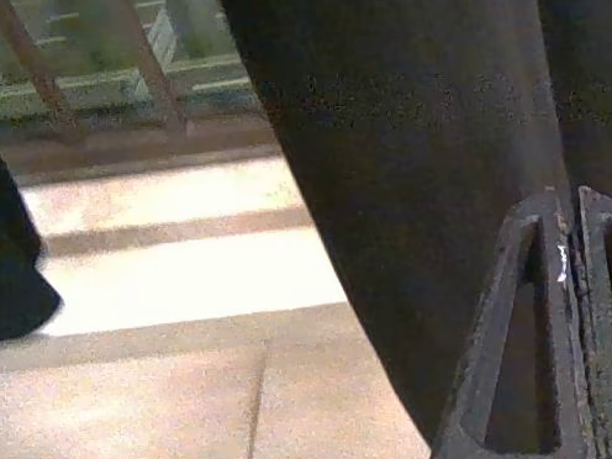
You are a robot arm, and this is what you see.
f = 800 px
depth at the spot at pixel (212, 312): 1.162 m.
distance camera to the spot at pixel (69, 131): 1.087 m.
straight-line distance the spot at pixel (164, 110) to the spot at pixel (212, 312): 0.285 m.
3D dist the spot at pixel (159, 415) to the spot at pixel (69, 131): 0.386 m.
